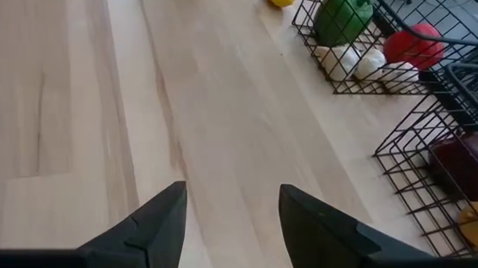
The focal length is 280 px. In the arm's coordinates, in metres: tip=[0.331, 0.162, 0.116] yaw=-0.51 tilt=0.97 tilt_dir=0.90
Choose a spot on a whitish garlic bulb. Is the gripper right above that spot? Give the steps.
Whitish garlic bulb: pixel (400, 76)
Going straight down, the gripper lands at: (183, 261)
Gap right in the picture: about 0.313 m
Gap up in the picture: about 0.278 m
Picture right, in the arm's axes = (cos(yaw), sin(yaw)) = (cos(-0.51), sin(-0.51)) = (0.873, -0.488)
Picture up, in the arm's axes = (-sin(yaw), cos(yaw)) = (0.488, 0.873)
Move = gap right * picture right + gap up * picture up = 0.313 * (0.873, -0.488) + 0.278 * (0.488, 0.873) = (0.409, 0.090) m
Goal = tip + move = (0.331, 0.162) + (0.409, 0.090) = (0.740, 0.252) m
Length of the move = sqrt(0.409^2 + 0.090^2) = 0.419 m
Lined up (within 0.02 m)? 0.419 >= 0.02, so no
